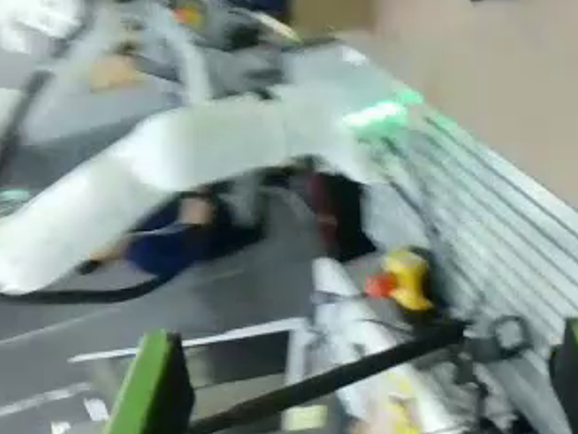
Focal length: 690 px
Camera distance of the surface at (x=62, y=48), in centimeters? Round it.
Approx. 97 cm.
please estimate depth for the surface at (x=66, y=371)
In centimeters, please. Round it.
Approx. 352 cm.
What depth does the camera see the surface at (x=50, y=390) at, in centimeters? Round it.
Approx. 341 cm.
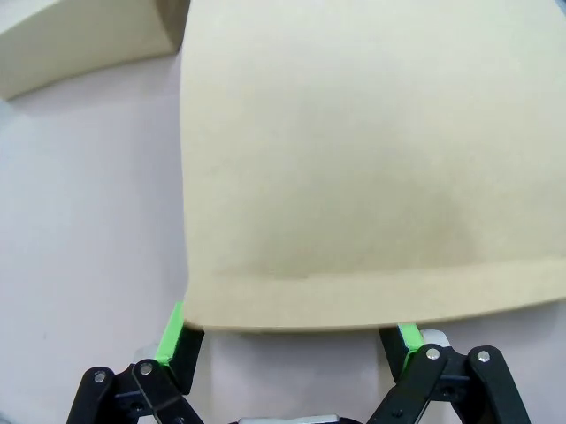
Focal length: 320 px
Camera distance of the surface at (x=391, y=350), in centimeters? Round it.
Approx. 11 cm.
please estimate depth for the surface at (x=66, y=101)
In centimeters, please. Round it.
Approx. 22 cm.
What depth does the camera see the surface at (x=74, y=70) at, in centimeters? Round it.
Approx. 22 cm.
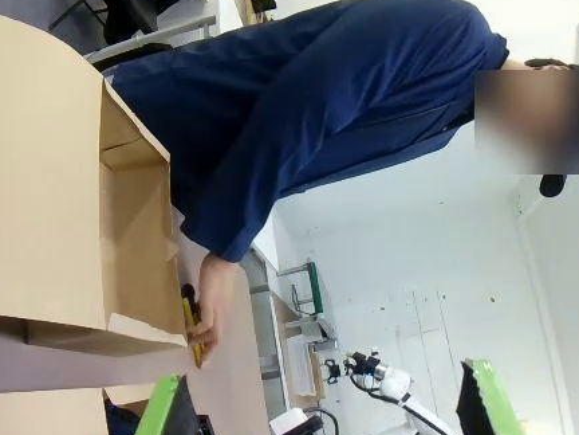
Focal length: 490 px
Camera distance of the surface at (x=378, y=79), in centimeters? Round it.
Approx. 64 cm.
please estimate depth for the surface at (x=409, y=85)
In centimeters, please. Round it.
Approx. 68 cm.
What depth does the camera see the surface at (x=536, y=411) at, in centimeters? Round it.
Approx. 299 cm.
